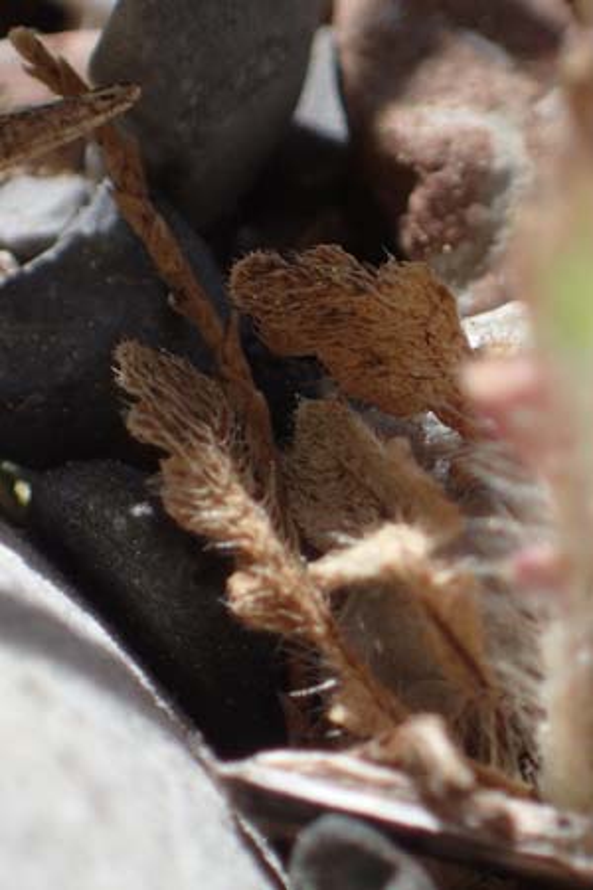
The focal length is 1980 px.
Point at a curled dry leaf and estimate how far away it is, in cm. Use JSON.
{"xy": [422, 633], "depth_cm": 7.4}
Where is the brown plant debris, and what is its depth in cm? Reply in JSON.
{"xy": [165, 258], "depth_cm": 8.3}
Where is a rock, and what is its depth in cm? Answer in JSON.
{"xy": [163, 600], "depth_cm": 8.3}
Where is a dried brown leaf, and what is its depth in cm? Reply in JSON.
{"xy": [362, 327], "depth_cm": 8.1}
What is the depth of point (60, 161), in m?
0.097
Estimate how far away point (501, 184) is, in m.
0.097
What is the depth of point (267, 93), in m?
0.095
